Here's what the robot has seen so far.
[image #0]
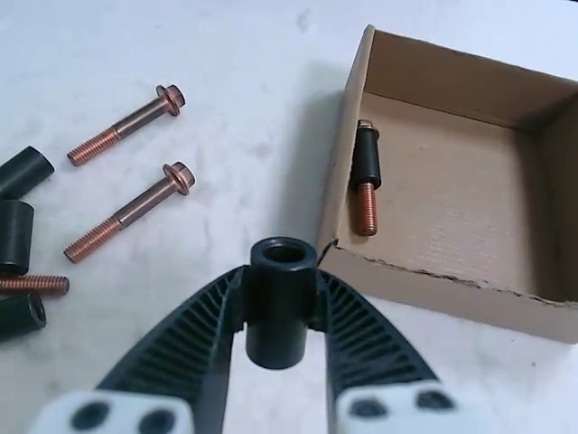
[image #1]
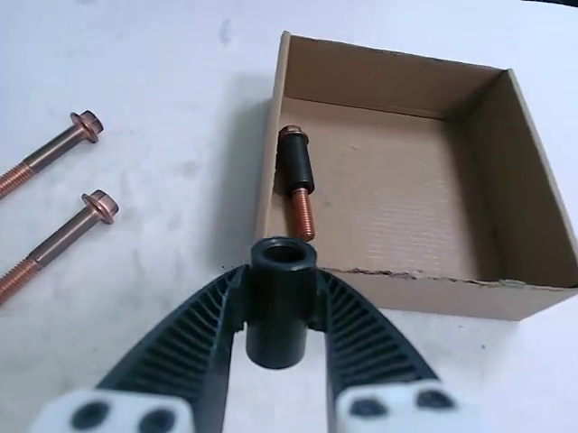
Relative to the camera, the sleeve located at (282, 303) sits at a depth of 4.9 inches.
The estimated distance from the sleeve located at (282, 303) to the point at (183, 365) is 1.6 inches.
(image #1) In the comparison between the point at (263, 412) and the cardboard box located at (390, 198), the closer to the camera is the point at (263, 412).
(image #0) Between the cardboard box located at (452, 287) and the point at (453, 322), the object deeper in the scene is the point at (453, 322).
